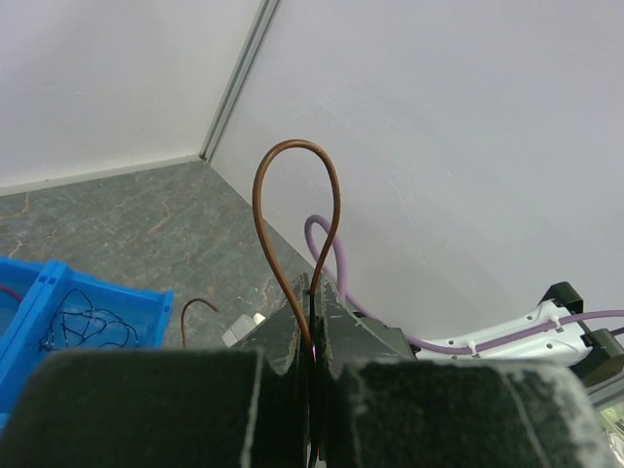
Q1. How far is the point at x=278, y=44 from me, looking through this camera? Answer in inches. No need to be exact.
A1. ~33 in.

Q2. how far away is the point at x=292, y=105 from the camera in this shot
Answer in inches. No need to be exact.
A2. ~35 in.

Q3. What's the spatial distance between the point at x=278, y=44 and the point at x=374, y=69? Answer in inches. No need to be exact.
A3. ~9 in.

